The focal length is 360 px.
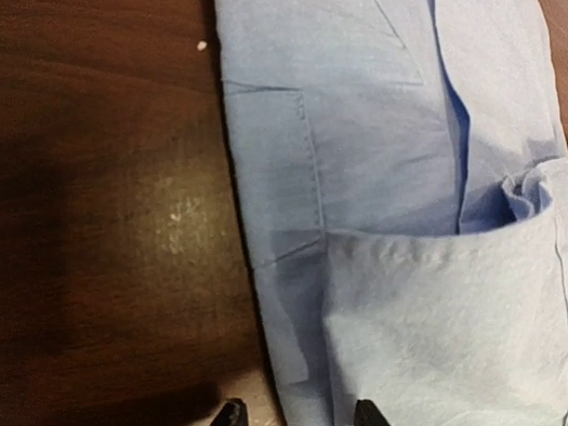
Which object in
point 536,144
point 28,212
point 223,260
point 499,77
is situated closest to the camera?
point 28,212

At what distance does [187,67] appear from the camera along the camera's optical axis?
97mm

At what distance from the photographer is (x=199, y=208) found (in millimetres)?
98

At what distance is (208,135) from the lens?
0.100 m

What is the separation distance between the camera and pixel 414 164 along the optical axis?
12.0 centimetres

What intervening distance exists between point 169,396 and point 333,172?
0.266 ft

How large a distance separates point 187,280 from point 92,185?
0.118 ft

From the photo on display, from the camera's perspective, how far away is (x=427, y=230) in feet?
0.401

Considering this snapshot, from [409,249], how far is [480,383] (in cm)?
7.6

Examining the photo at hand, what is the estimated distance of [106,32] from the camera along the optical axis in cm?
8.6

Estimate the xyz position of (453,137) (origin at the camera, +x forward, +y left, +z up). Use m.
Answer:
(0.129, -0.066, 0.030)

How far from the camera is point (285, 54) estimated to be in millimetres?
102

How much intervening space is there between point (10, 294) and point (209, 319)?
55mm

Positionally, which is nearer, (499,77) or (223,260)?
(223,260)

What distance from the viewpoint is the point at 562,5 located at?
0.290 metres

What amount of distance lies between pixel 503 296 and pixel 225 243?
0.107 metres

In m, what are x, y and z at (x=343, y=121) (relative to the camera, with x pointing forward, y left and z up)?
(0.109, -0.018, 0.028)

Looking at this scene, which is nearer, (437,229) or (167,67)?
(167,67)

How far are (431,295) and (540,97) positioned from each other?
0.157m

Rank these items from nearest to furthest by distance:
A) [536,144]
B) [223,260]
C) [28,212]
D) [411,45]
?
[28,212]
[223,260]
[411,45]
[536,144]

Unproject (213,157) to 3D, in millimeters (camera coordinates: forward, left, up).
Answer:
(100, 20, 16)

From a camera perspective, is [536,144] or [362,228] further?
[536,144]

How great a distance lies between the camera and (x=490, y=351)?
0.401ft
